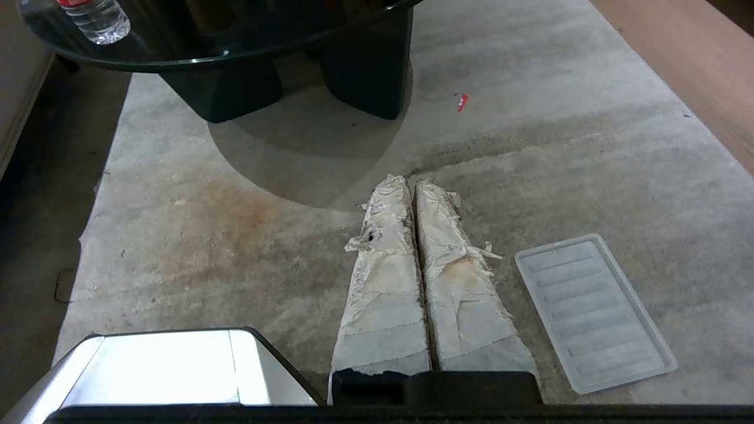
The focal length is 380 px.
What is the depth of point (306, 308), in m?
0.764
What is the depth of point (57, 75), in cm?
129.9
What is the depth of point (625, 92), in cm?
97.7
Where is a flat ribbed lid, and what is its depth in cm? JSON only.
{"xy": [595, 312], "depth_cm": 69.4}
